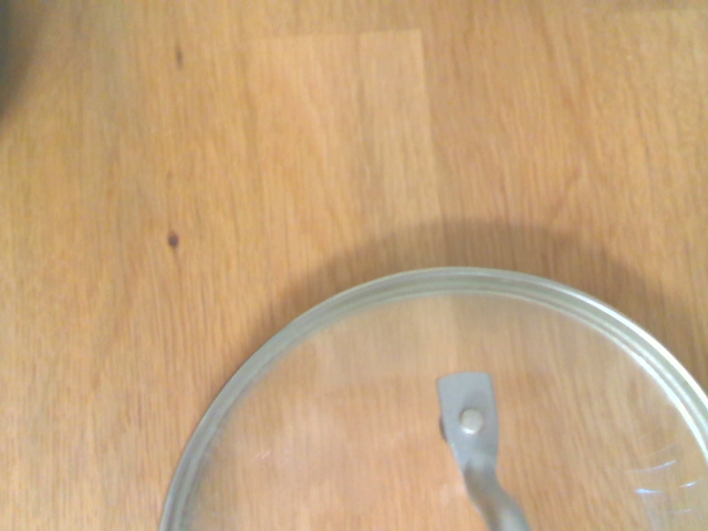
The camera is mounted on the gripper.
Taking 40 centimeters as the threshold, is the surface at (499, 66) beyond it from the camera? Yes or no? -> No.
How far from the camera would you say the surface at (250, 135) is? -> Approximately 20.1 centimeters.
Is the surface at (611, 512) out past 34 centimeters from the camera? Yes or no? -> No.
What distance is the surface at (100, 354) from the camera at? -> Approximately 19.2 centimeters.
